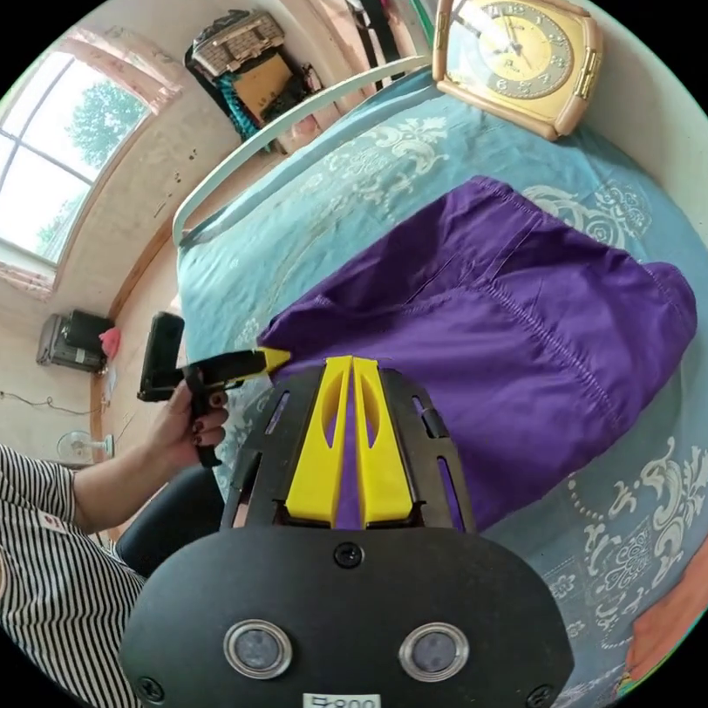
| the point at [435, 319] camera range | 276 mm |
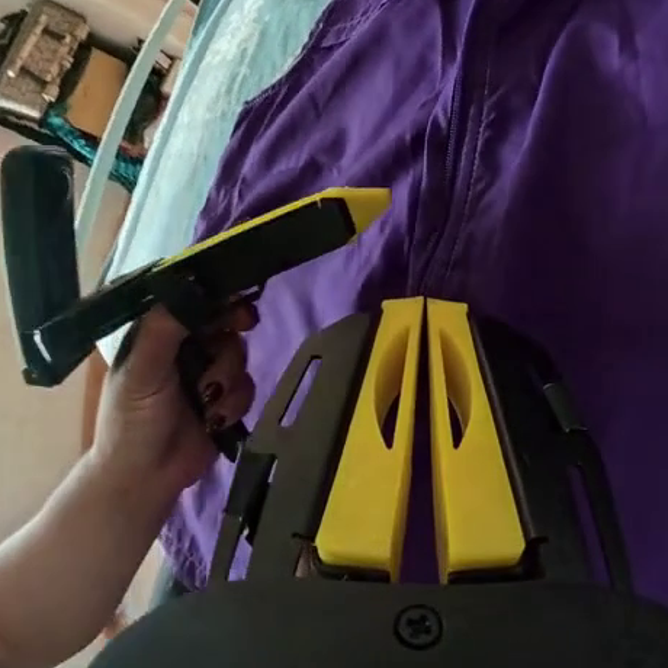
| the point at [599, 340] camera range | 163 mm |
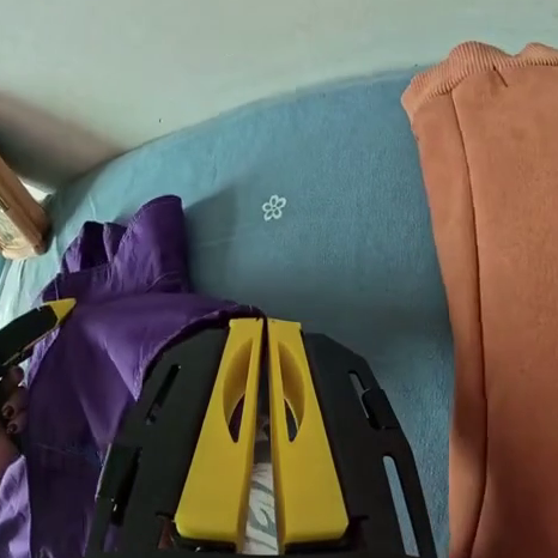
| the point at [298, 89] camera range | 385 mm |
